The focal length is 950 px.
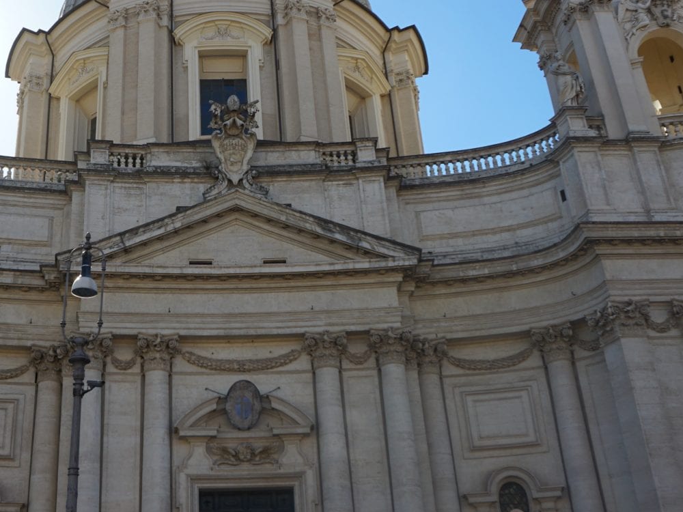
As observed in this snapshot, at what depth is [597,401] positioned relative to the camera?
23.9 meters

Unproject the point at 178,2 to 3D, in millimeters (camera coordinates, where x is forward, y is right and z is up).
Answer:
(32002, -5588, 8730)

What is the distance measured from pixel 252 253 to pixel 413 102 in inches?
524

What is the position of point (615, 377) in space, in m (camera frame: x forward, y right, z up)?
(23.19, 6.29, -2.80)

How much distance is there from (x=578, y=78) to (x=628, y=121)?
182cm

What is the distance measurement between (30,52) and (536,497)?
23865mm

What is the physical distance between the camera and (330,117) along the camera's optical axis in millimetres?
30267

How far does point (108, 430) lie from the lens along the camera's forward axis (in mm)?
22207

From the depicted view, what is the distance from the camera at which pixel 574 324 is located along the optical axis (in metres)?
24.6

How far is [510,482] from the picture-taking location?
23.9m

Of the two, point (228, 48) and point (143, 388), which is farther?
point (228, 48)

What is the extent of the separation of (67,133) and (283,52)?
8.19 meters

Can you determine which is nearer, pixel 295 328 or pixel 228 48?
pixel 295 328

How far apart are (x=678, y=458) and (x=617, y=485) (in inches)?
61.8

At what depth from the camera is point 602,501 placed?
23010mm

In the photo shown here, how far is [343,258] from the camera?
24.6m

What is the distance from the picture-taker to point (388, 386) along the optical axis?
2366 cm

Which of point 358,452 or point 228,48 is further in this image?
point 228,48

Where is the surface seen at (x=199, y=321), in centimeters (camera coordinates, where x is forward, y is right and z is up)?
(2378, -360, -165)

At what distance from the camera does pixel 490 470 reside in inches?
947

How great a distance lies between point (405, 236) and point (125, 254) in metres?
7.69
